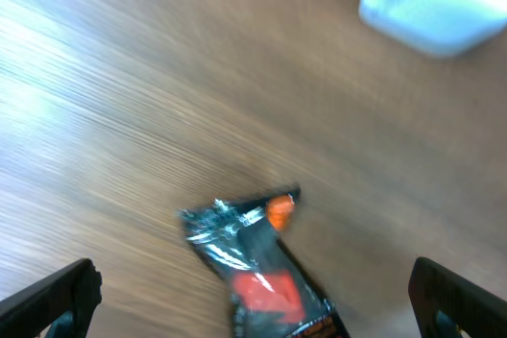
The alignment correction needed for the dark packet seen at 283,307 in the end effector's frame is 0.020 m to the right and 0.102 m down.
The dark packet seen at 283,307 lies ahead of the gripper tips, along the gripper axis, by 0.072 m.
